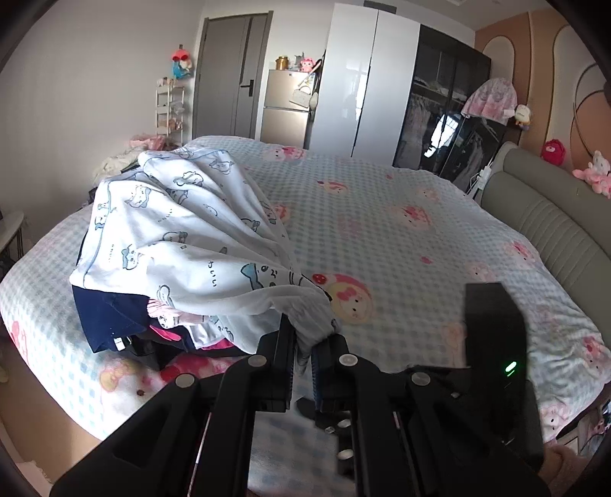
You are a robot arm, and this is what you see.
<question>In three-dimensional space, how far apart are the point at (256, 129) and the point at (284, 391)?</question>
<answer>About 2646 mm</answer>
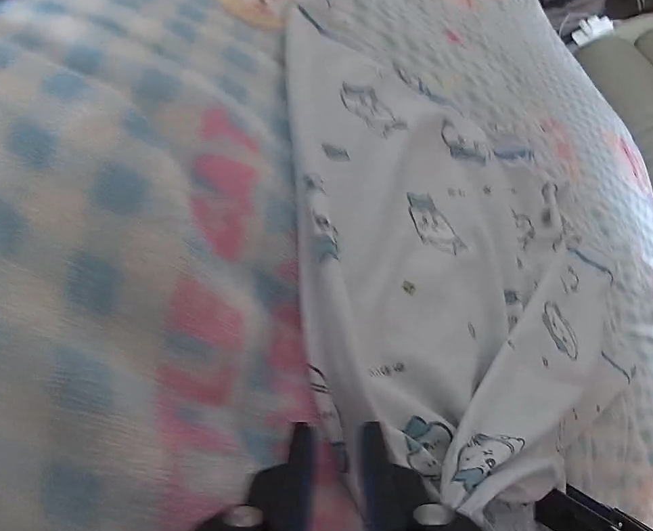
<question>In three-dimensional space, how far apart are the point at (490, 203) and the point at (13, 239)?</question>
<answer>About 263 mm</answer>
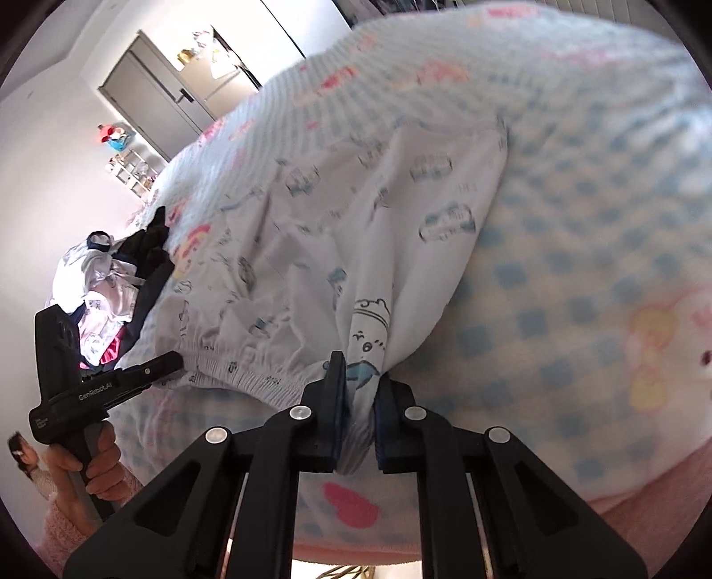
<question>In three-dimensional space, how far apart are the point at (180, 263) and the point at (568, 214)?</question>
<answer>About 533 mm</answer>
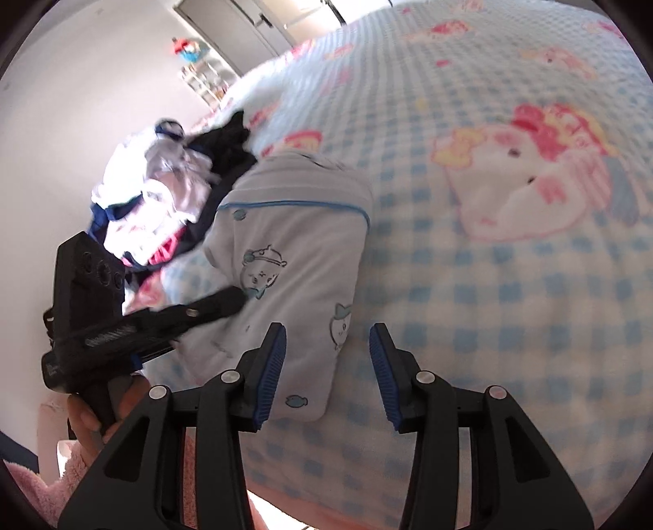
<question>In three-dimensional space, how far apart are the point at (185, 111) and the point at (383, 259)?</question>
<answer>About 2722 mm</answer>
